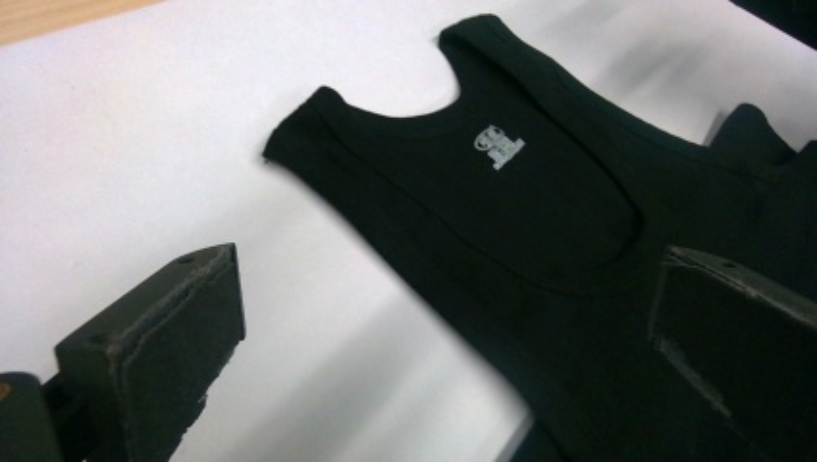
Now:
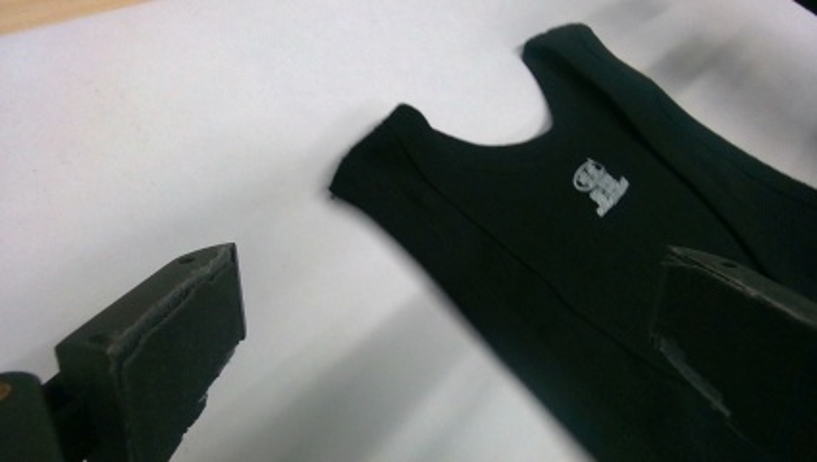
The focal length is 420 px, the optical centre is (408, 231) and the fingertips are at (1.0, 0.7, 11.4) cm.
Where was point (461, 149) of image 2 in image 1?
[374, 120]
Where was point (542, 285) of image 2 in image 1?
[440, 223]
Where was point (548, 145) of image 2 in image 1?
[452, 115]
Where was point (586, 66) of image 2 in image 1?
[491, 49]
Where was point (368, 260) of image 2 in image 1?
[297, 210]
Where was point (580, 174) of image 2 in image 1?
[482, 137]
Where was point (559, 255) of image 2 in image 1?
[457, 200]
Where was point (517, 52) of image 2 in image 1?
[434, 41]
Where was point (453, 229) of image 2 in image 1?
[365, 183]
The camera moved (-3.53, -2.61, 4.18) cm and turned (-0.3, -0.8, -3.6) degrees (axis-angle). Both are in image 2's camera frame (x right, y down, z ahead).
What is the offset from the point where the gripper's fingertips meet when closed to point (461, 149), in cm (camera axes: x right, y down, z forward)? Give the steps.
In image 1: (374, 120)
Lens distortion: small
Without the rotation = (374, 120) rotated by (0.3, 0.8, 3.6) degrees = (387, 116)
Parallax in x = 387 - 461 = -74 px
Pixels from centre = 387 - 408 = -21 px
Depth = (focal length * move right - pixels from centre * move ahead) / parallax = (420 * (-3.53) - (-21) * 4.18) / (-74) = (-1482.6 - (-87.78)) / (-74) = -1394.82 / (-74) = 18.8 cm
Right of the camera = (x - centre x) * depth / focal length = (461 - 408) * 18.8 / 420 = 2.4 cm
Down from the camera = (y - centre y) * depth / focal length = (149 - 231) * 18.8 / 420 = -3.7 cm
From the fingertips = (right, down, depth) - fingertips = (2.4, -3.7, 18.8) - (1.0, 0.7, 11.4) = (1.4, -4.4, 7.4) cm
If I closed now, would that point be between the fingertips? no
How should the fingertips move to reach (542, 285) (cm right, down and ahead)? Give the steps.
In image 1: (440, 223)
Lens distortion: small
Without the rotation = (440, 223) rotated by (0.3, 0.8, 3.6) degrees = (446, 223)
Parallax in x = 446 - 542 = -96 px
Pixels from centre = 446 - 408 = 38 px
Depth = (focal length * move right - pixels from centre * move ahead) / parallax = (420 * (-3.53) - 38 * 4.18) / (-96) = (-1482.6 - 158.84) / (-96) = -1641.44 / (-96) = 17.1 cm
Right of the camera = (x - centre x) * depth / focal length = (542 - 408) * 17.1 / 420 = 5.5 cm
Down from the camera = (y - centre y) * depth / focal length = (285 - 231) * 17.1 / 420 = 2.2 cm
From the fingertips = (right, down, depth) - fingertips = (5.5, 2.2, 17.1) - (1.0, 0.7, 11.4) = (4.5, 1.5, 5.7) cm
If I closed now, would that point be between the fingertips? no
